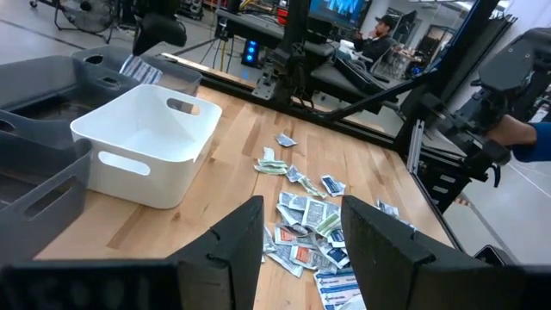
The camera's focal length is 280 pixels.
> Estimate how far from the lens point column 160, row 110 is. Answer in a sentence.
Point column 160, row 110 is at a depth of 17.7 inches.
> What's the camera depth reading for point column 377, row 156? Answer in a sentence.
Looking through the camera, point column 377, row 156 is about 25.6 inches away.
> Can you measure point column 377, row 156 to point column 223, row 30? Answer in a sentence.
A straight line from point column 377, row 156 to point column 223, row 30 would be 29.2 inches long.
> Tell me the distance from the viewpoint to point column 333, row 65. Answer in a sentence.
Measured from the camera, point column 333, row 65 is 43.4 inches away.
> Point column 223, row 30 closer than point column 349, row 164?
no
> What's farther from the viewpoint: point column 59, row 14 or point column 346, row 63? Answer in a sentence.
Ranking point column 59, row 14 and point column 346, row 63 by depth, the farther comes out as point column 59, row 14.
